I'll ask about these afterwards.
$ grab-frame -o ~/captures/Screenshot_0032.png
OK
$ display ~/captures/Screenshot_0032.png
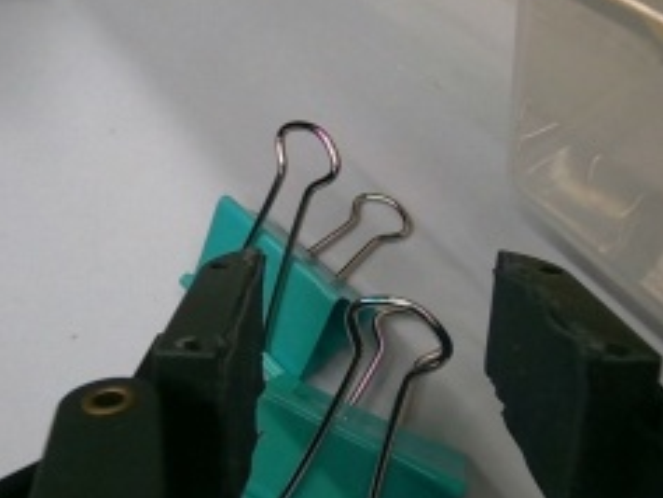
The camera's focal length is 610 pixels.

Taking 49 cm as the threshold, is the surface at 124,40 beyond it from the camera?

No

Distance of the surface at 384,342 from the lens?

Approx. 14 cm

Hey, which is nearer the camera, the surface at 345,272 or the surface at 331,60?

The surface at 345,272

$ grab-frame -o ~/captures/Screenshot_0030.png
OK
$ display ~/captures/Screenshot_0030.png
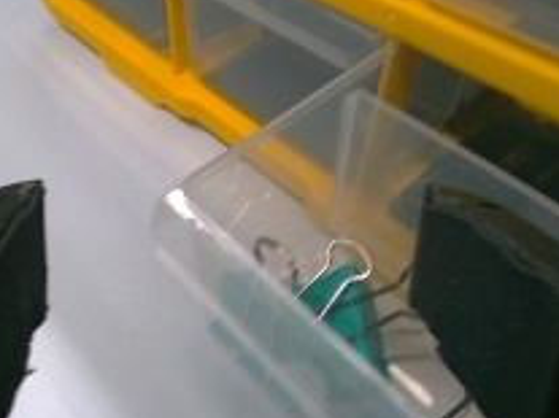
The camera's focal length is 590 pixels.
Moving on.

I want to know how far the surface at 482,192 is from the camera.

Approx. 18 cm

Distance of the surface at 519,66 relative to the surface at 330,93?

Approx. 5 cm

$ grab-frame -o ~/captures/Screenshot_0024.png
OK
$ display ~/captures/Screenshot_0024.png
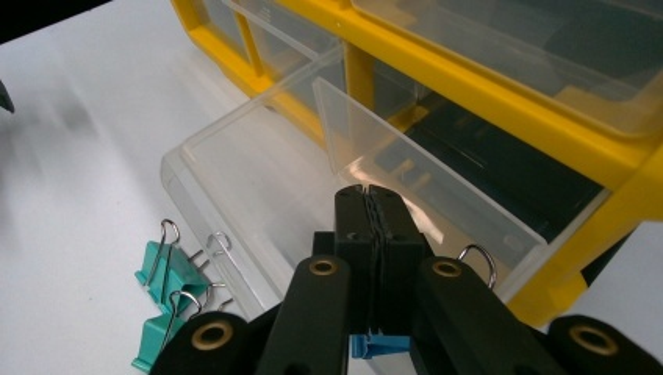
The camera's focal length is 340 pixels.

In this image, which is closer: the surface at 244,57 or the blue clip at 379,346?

The blue clip at 379,346

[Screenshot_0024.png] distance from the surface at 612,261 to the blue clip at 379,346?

Approx. 18 cm

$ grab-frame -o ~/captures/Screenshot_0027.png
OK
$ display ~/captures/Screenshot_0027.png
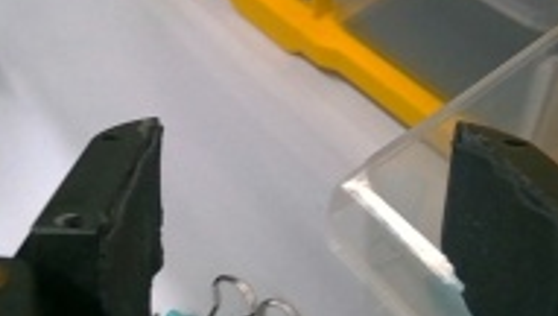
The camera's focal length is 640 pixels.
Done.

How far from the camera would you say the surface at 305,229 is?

Approx. 26 cm

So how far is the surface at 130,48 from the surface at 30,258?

Approx. 28 cm

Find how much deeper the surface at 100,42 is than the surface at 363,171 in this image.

Approx. 19 cm

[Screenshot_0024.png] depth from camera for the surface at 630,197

Approx. 9 cm

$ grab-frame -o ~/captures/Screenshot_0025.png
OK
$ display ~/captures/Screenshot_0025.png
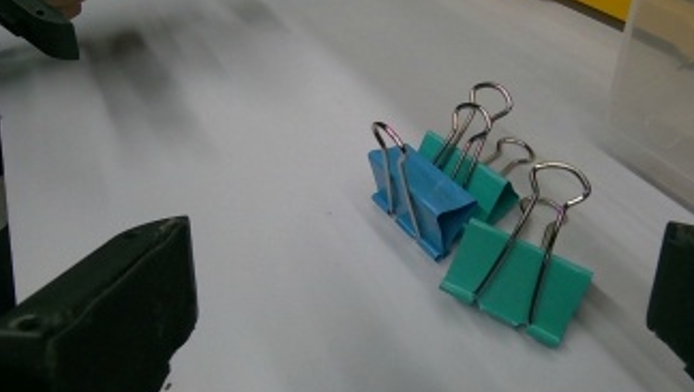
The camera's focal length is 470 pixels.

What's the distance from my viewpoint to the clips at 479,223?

Approx. 15 cm

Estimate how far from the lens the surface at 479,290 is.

Approx. 15 cm

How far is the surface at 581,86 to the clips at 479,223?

Approx. 11 cm

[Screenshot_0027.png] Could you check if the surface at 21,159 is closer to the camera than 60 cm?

Yes

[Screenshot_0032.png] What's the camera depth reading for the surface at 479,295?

Approx. 15 cm

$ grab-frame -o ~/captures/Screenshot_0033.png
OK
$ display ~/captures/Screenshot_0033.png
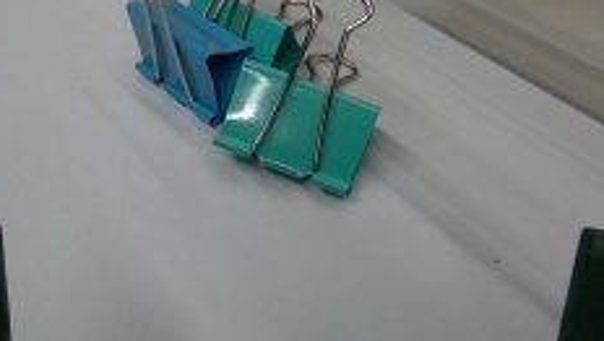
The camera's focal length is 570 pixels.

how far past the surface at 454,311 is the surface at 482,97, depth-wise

Approx. 5 cm

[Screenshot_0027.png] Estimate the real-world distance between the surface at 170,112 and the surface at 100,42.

Approx. 7 cm

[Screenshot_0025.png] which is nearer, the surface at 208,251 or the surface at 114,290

The surface at 114,290

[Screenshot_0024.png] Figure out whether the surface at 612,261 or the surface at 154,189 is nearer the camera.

The surface at 612,261

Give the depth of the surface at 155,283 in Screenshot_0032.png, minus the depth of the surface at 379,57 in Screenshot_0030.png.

-3 cm

